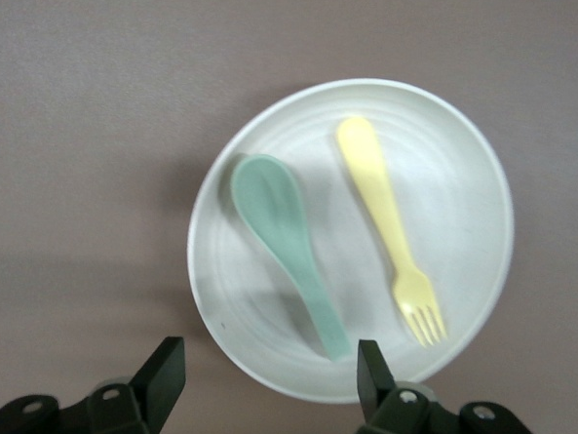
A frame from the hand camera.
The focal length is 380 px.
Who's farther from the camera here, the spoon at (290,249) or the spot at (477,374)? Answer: Probably the spot at (477,374).
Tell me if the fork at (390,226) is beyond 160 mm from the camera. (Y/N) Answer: Y
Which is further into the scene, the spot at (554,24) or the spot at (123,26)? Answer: That would be the spot at (554,24).
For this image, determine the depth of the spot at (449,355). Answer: Maybe 244 mm.
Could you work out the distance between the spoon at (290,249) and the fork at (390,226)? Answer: roughly 66 mm
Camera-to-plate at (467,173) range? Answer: Somewhere near 246 mm.
